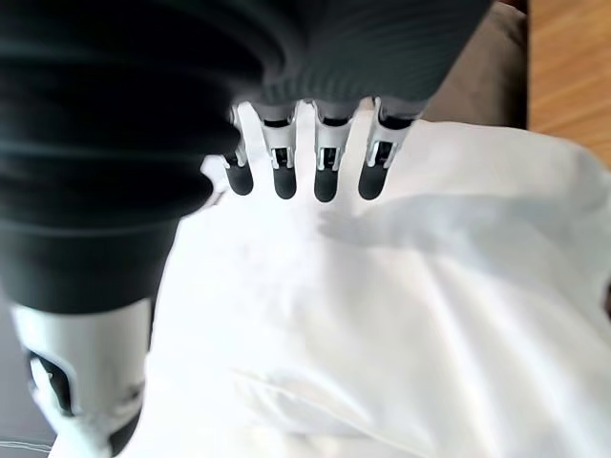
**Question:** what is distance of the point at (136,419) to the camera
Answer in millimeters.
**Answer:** 68 mm

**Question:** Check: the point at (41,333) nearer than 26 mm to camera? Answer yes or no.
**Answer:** No

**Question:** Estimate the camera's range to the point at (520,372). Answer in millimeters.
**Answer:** 106 mm

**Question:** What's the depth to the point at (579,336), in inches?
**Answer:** 4.1 in

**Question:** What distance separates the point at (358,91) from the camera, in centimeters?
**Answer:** 7.6 cm

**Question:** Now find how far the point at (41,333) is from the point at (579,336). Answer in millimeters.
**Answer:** 153 mm

